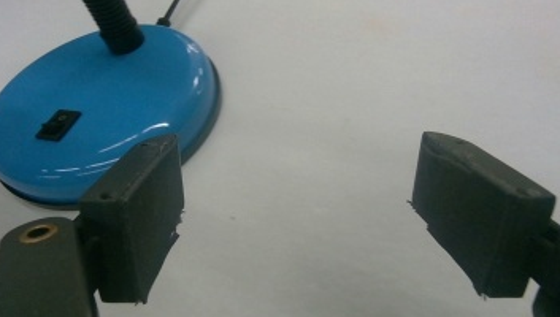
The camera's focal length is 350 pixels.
Input: Could you estimate how far the small black rocker switch is from the camera?
Output: Roughly 7.1 inches
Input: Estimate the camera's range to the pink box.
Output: This image doesn't seem to have a pink box in it.
Input: What is the direct line distance between point (113,22) and point (7,110)?
Output: Roughly 3.1 inches
Input: what depth is point (249,133) at
Output: Roughly 7.8 inches
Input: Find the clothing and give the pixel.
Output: I can't tell, because I don't see any clothing.
